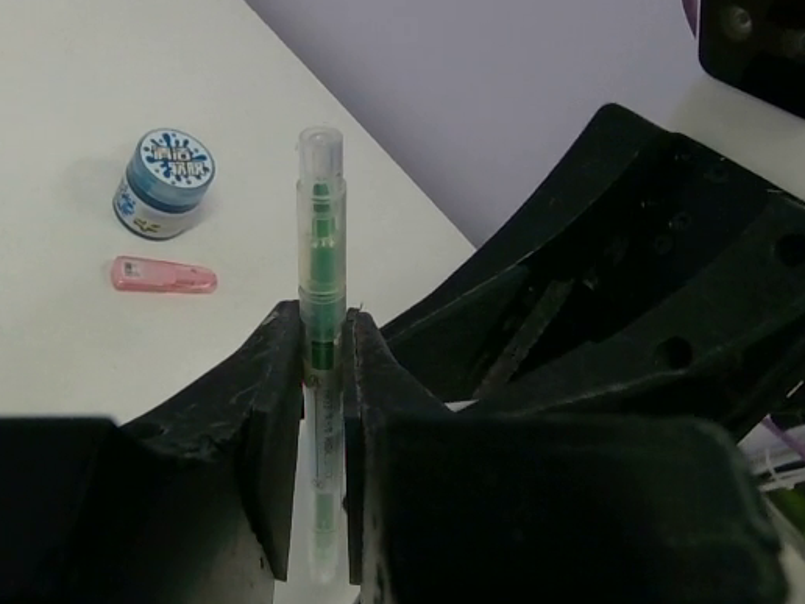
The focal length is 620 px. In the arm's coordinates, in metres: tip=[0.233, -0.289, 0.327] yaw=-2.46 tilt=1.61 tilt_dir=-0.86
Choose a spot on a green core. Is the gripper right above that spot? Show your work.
Green core: pixel (322, 248)
Going straight down, the gripper lands at: (51, 592)
Offset right in the picture ~ -0.016 m (as if seen from straight overhead; perspective puts the point's pixel right of the landing spot)
Offset up in the picture ~ -0.004 m
Picture right, in the arm's axes = (cos(yaw), sin(yaw)) = (cos(-2.46), sin(-2.46)) = (-0.777, -0.630)
Picture up, in the arm's axes = (-sin(yaw), cos(yaw)) = (0.630, -0.777)
Move = offset right * picture right + offset up * picture up = -0.016 * (-0.777, -0.630) + (-0.004) * (0.630, -0.777) = (0.010, 0.013) m
New position = tip + move = (0.233, -0.289) + (0.010, 0.013) = (0.243, -0.276) m
Distance to move = sqrt(0.010**2 + 0.013**2) = 0.016 m
Lined up (within 0.02 m)? 0.016 < 0.02, so yes
